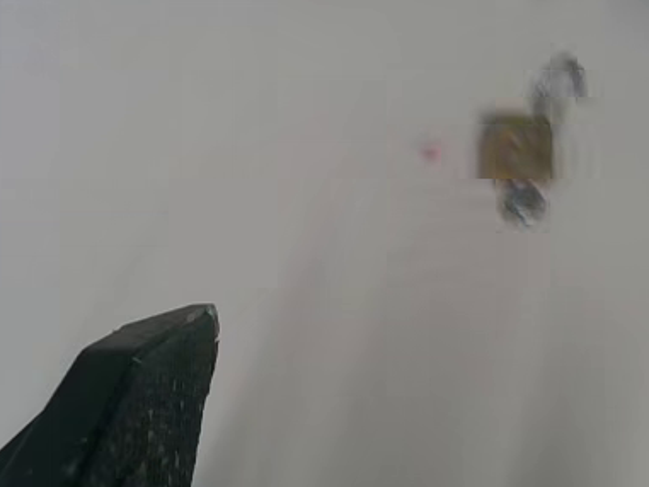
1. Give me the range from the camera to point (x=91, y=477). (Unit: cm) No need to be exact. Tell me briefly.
It's about 6 cm away.
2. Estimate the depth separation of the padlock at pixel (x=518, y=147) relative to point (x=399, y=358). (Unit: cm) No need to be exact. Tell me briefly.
Estimated 4 cm.
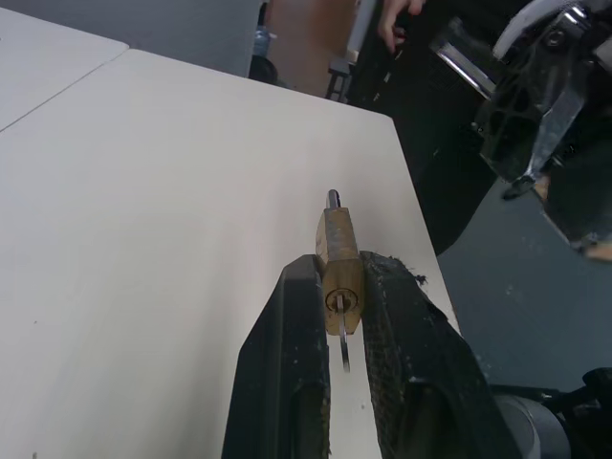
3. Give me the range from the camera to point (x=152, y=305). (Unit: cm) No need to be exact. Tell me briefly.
It's about 22 cm away.
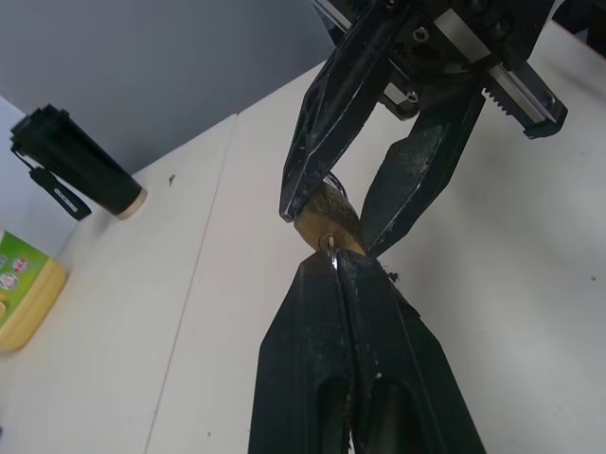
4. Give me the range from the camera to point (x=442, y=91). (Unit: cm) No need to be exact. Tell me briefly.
It's about 13 cm away.
